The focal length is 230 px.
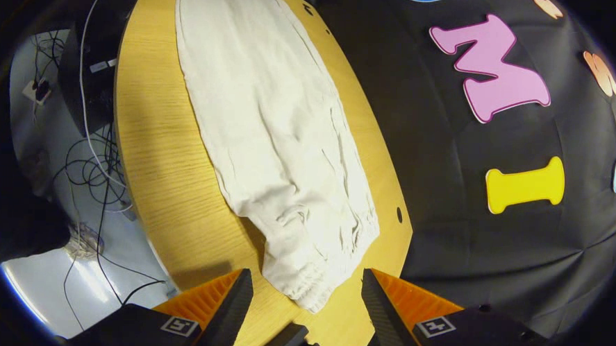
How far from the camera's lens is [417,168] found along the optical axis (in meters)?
0.703

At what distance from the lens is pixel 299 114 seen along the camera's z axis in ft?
0.963

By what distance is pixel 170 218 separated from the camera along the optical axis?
127mm

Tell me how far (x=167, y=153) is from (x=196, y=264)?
0.093 m

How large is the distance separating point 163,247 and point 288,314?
0.484 ft

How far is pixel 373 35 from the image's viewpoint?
2.074 ft

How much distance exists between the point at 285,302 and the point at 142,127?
0.710ft

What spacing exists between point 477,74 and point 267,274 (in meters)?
0.768

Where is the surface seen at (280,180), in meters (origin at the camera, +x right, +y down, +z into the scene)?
(-0.028, 0.009, 0.225)

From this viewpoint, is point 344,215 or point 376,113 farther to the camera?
point 376,113

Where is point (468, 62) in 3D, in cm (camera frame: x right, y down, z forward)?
(49.6, -38.7, 47.1)

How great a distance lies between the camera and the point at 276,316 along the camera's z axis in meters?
0.171

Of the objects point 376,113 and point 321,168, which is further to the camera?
point 376,113

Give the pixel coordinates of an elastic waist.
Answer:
(308, 281)

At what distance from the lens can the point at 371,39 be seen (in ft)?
2.111

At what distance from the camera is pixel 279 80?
271 mm

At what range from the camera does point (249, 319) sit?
0.147 metres

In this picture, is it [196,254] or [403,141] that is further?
[403,141]
